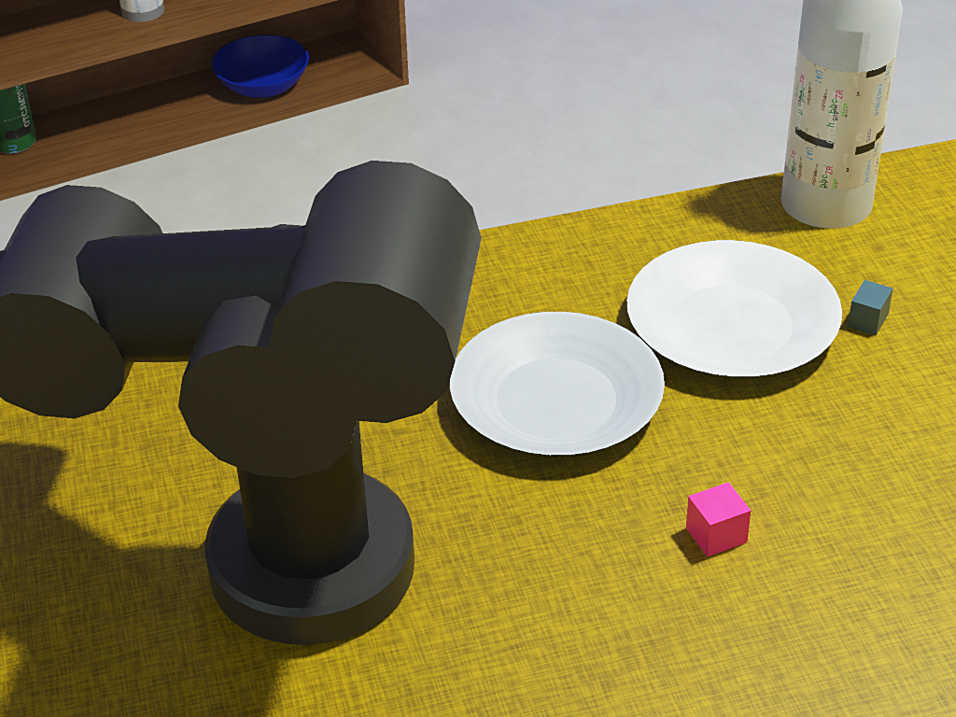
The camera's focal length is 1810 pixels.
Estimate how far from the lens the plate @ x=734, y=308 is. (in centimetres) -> I'd estimate 141 centimeters.
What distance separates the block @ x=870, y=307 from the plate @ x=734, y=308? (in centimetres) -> I'd say 10 centimeters.
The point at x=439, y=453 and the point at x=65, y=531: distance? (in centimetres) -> 27 centimeters or so.
